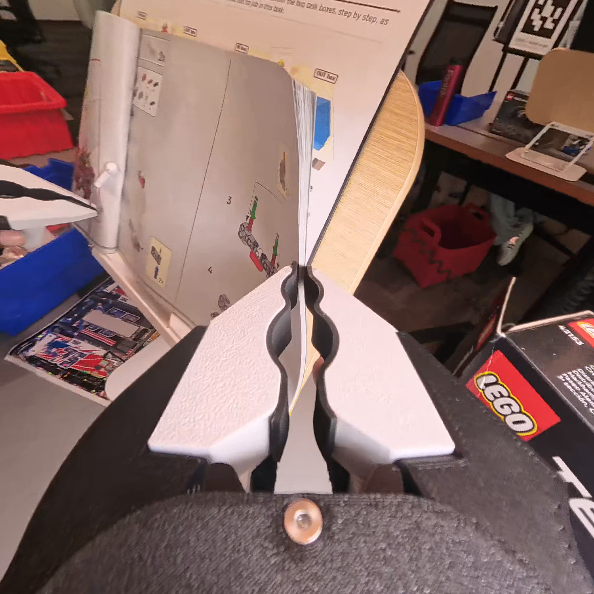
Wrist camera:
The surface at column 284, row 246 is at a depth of 17.5 cm.
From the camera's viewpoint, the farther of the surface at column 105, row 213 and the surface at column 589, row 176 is the surface at column 589, row 176.
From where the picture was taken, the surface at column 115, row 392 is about 39.4 cm away.
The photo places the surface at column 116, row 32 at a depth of 24.6 cm.
